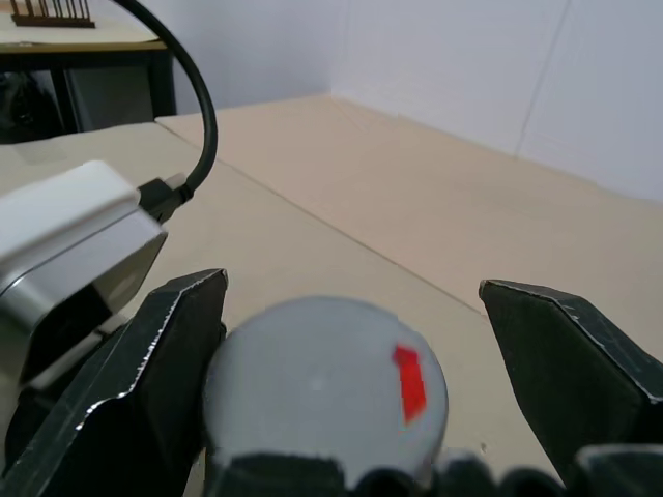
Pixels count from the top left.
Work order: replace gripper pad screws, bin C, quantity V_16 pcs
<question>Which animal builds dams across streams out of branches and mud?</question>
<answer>The beaver</answer>
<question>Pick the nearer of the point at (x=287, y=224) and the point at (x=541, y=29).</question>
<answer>the point at (x=287, y=224)</answer>
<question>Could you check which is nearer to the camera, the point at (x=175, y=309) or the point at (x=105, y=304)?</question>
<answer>the point at (x=175, y=309)</answer>
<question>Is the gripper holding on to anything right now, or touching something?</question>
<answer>It doesn't clearly hold anything; a round grey object is between its jaws</answer>
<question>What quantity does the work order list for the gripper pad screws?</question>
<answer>V_16 pcs</answer>
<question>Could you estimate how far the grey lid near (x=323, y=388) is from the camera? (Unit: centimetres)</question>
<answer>around 7.1 cm</answer>
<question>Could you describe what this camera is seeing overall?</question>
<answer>Two dark gripper jaws reach in over a beige surface, with a round grey object bearing a red mark between them. A silver and white device with a black cable plugged into it sits at the left. Behind are pale walls and, in the upper left corner, part of a table with a brown slatted item on it.</answer>
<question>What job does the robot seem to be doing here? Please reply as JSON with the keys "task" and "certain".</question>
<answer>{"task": "possibly grasping or releasing a round grey object", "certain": false}</answer>
